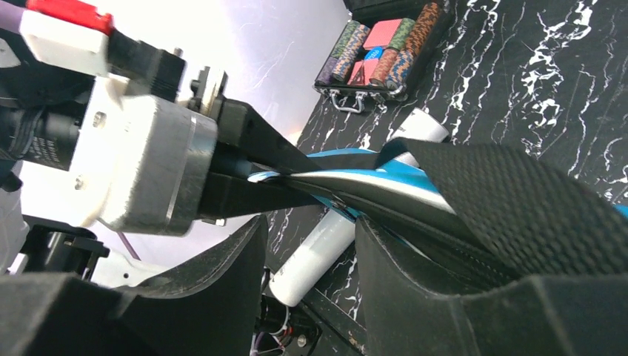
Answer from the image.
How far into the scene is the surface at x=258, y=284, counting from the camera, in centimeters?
The depth is 11.8cm.
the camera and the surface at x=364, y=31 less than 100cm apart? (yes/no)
yes
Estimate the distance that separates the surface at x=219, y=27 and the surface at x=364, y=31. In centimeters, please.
Looks like 33.4cm.
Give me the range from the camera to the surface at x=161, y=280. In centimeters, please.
Roughly 7.4cm.
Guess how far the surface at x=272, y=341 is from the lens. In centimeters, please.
The depth is 56.8cm.
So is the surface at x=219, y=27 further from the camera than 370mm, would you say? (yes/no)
yes
